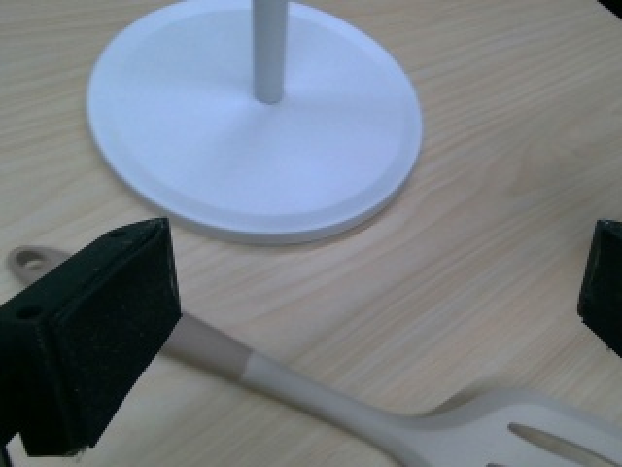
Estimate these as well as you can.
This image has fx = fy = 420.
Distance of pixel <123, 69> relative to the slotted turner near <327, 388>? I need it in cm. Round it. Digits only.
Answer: 23
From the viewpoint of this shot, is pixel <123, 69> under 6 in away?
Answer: no
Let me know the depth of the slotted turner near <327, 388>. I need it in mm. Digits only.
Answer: 194
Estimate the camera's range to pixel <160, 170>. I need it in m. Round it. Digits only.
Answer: 0.24
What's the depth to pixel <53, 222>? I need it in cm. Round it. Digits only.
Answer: 22
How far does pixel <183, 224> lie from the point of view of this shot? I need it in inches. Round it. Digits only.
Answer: 9
